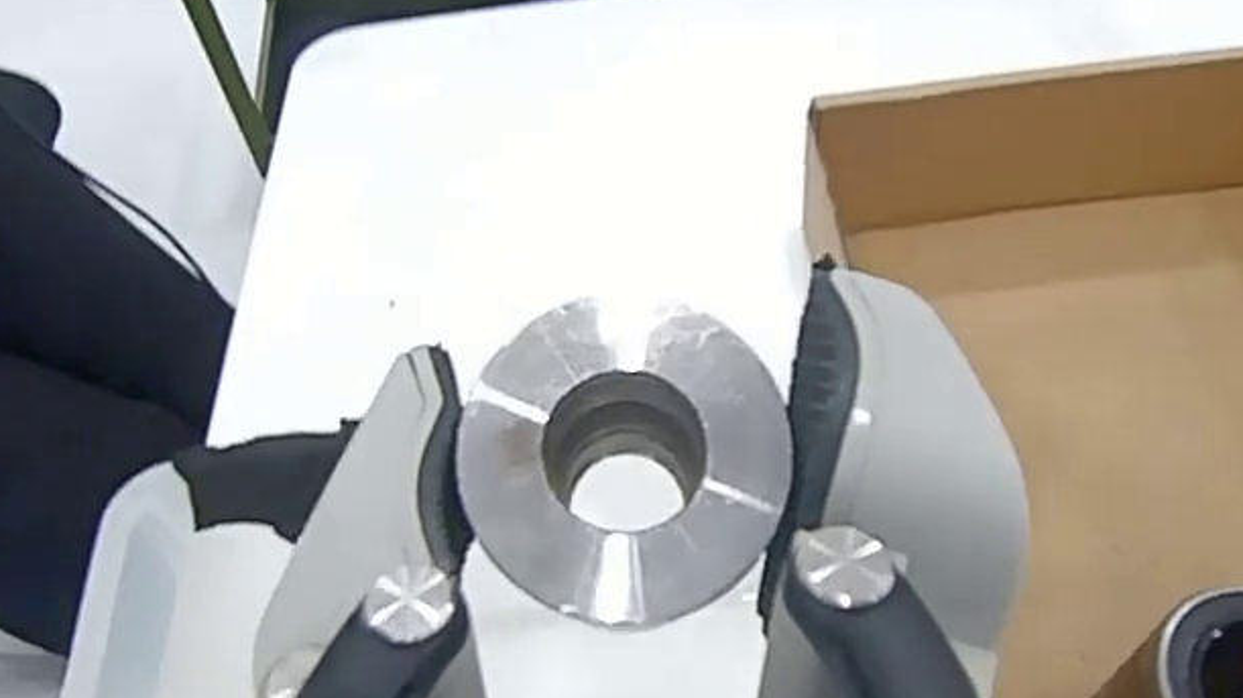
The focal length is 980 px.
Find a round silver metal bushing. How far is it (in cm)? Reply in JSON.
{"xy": [662, 359], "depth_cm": 11.3}
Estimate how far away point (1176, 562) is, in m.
0.298
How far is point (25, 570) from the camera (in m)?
0.535
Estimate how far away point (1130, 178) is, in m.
0.381
